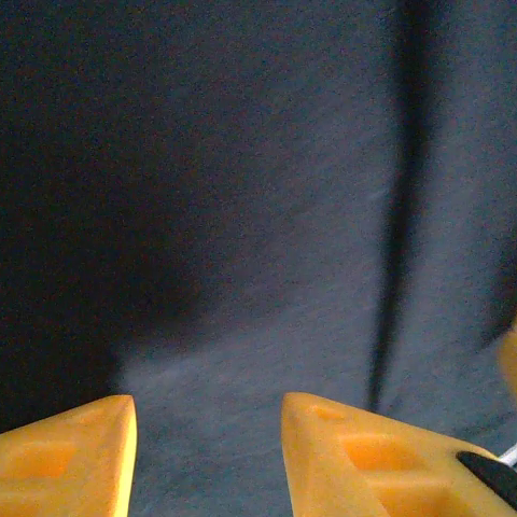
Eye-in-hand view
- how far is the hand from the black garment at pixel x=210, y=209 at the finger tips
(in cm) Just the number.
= 4.5
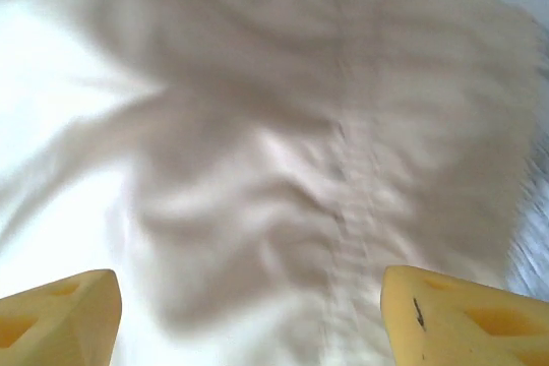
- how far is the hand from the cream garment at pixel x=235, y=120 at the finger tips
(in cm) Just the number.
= 5.6
